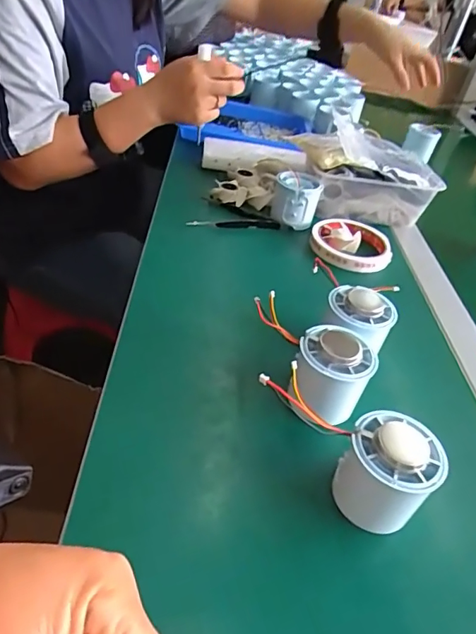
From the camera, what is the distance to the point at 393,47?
2.504ft

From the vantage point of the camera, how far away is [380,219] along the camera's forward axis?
610mm

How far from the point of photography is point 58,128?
60.8 centimetres

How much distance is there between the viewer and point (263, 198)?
0.592 metres

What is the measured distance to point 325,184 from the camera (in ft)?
1.885

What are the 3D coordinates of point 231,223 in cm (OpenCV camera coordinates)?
(-0.7, -10.7, 55.0)

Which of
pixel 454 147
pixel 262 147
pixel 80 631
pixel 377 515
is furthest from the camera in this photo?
pixel 454 147

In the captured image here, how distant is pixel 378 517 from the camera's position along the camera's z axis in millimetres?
280

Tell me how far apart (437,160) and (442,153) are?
2.3 centimetres

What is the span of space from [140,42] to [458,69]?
820 mm

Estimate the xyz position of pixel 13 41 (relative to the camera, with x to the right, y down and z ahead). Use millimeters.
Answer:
(-256, -314, 546)

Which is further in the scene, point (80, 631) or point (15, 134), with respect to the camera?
point (15, 134)

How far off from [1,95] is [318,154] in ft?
1.248

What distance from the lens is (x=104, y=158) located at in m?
0.644

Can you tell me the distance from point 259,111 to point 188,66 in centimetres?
30.5

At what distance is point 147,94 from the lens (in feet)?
1.974

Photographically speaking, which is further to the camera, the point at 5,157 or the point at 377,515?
the point at 5,157

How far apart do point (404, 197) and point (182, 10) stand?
1.694ft

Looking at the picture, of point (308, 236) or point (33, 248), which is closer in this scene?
point (308, 236)

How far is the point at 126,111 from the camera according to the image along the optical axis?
61.3cm

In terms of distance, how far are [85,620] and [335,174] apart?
506 millimetres

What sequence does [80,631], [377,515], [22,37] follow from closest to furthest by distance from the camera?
1. [80,631]
2. [377,515]
3. [22,37]

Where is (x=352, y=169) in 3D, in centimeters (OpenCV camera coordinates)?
(13.6, -17.4, 56.6)
